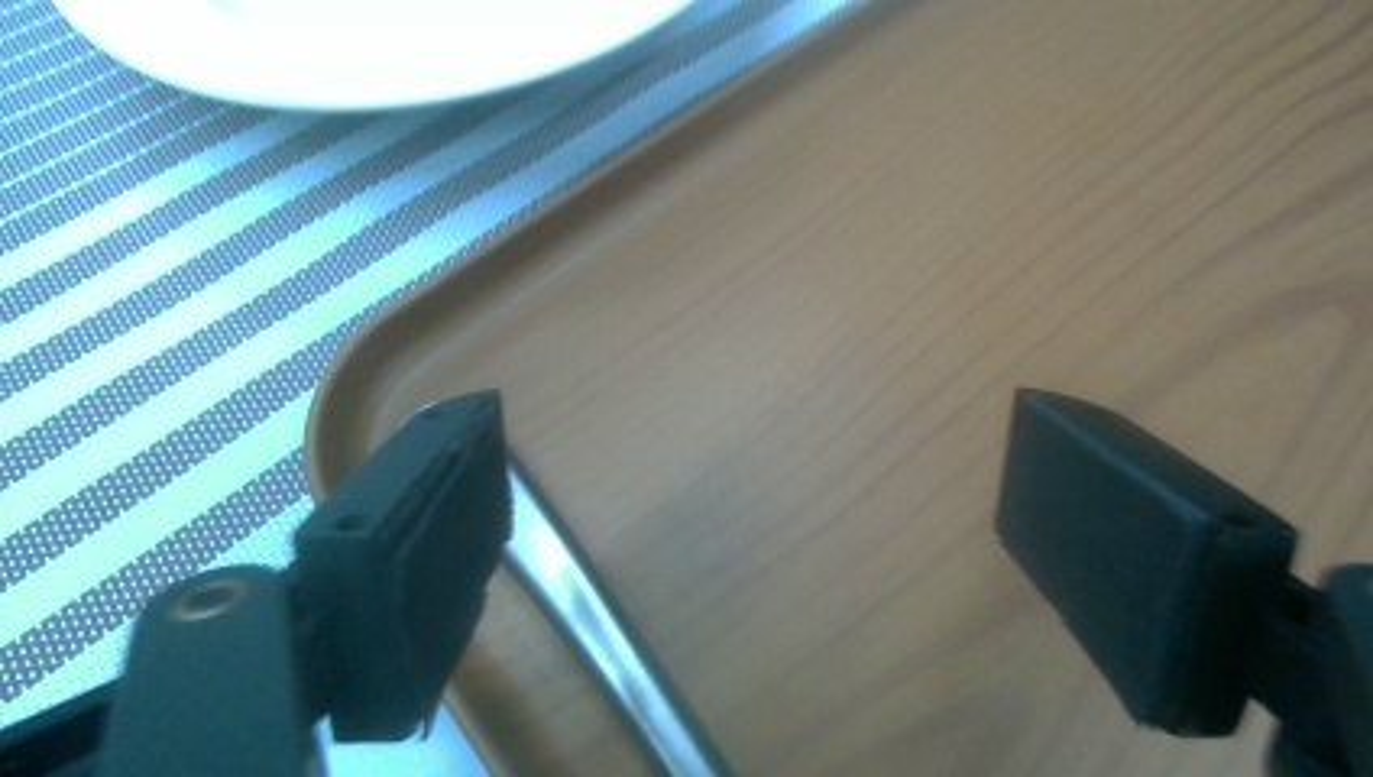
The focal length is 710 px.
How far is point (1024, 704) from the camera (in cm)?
13.2
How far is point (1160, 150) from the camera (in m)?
0.19
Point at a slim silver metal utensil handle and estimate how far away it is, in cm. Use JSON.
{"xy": [545, 558], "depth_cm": 14.2}
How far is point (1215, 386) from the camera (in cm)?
15.8
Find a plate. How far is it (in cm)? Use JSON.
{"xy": [315, 56], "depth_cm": 17.6}
